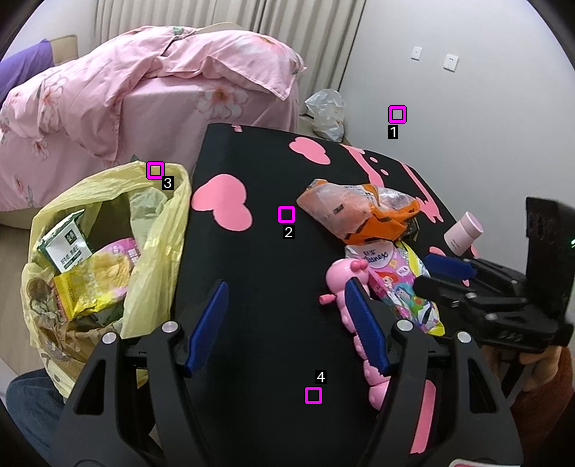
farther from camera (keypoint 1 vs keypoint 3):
Keypoint 1.
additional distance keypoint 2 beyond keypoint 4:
12 cm.
